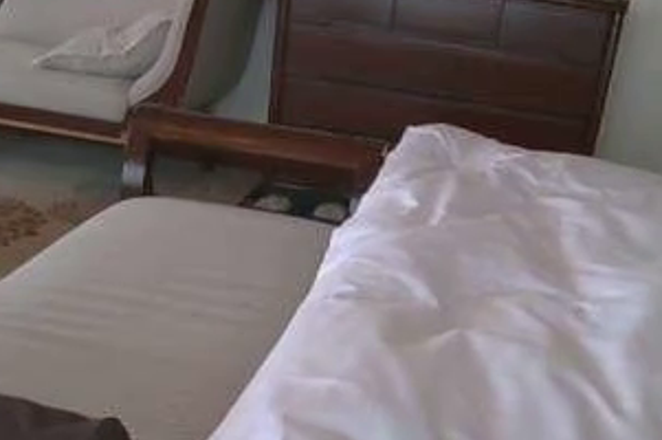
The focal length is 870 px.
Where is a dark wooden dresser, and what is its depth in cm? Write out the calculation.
Pixel: (390, 47)
Endpoints: (279, 33), (607, 82)
Size in pixels = sqrt((607 - 279)^2 + (82 - 33)^2) = 332 px
True size ≈ 112.0 cm
Depth = focal length * true size / size in pixels = 870 * 112.0 / 332 = 293.5 cm
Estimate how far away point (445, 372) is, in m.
0.65
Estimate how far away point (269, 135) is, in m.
1.59
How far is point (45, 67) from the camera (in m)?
2.88
